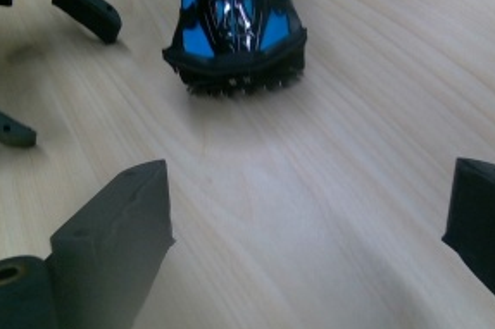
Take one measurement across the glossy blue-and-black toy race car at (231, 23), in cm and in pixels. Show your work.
Real span: about 6.3 cm
Opposite edges: (178, 23), (300, 23)
Span in pixels = 300 - 178 = 122 px
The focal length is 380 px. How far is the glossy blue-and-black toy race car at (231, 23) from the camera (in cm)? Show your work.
Distance from the camera = focal length * real span / span in pixels = 380 * 6.3 / 122 = 19.6 cm
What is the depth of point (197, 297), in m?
0.146
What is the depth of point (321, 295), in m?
0.140
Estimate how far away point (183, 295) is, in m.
0.147
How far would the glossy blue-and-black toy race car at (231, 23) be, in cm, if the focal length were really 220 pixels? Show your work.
Distance from the camera = focal length * real span / span in pixels = 220 * 6.3 / 122 = 11.4 cm
